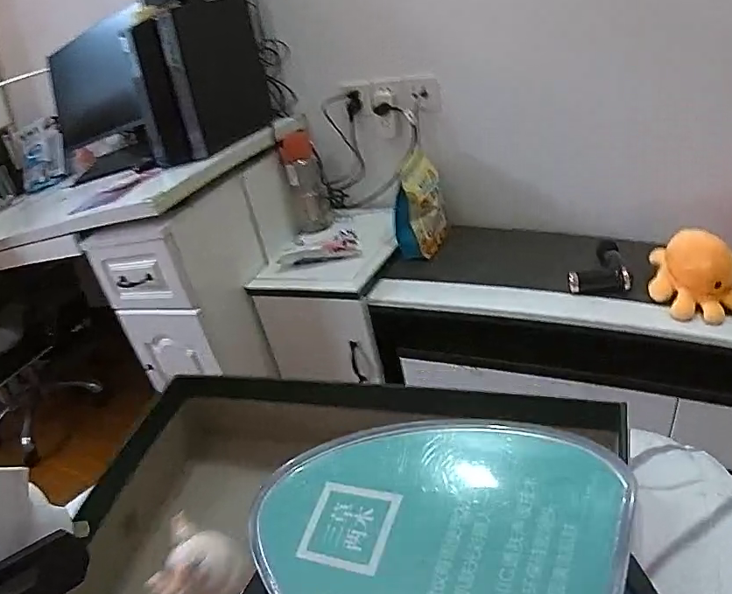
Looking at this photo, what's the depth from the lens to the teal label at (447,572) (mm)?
The depth is 73 millimetres.

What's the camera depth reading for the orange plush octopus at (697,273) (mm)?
The orange plush octopus at (697,273) sits about 835 millimetres away.

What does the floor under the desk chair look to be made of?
Wood, or something wood-like

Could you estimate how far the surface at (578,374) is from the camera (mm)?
960 millimetres or so.

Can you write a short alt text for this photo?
Room with a white desk, low cabinet and open box

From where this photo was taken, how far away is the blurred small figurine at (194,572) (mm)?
Depth: 217 millimetres.

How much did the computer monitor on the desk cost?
Can't tell from the photo

